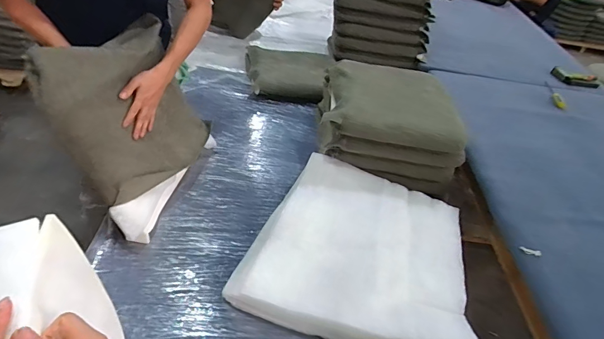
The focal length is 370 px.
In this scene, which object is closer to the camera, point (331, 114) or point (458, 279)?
point (458, 279)

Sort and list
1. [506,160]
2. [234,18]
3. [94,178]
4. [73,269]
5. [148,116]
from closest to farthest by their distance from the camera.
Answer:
[73,269], [94,178], [148,116], [506,160], [234,18]

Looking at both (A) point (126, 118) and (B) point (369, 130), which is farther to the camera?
(B) point (369, 130)

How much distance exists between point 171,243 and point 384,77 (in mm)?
864

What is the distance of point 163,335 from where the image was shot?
80.2cm

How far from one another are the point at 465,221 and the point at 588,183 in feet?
2.489

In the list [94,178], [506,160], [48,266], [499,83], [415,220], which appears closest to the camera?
[48,266]

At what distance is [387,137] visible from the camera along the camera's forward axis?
1105 mm

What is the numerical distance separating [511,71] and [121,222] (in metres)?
1.853

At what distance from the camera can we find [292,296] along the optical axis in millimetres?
804

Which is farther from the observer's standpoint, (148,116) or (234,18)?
(234,18)

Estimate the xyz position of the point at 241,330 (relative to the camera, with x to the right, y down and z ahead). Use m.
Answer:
(-0.134, 0.358, 0.829)

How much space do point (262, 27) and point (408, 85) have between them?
120.6cm

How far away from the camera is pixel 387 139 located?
1112mm

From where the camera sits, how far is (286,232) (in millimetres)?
943

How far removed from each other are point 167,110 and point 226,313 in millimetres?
608

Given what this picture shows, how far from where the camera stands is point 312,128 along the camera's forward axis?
1.440 m

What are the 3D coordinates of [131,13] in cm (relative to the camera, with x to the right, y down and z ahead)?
(-43.9, -40.1, 96.3)

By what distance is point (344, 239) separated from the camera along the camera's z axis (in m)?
0.967

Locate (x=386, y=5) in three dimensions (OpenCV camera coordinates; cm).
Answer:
(37.9, -73.9, 169.0)

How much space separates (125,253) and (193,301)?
8.92 inches

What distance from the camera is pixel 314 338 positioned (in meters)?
0.840

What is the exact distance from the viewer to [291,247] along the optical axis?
91.1 cm
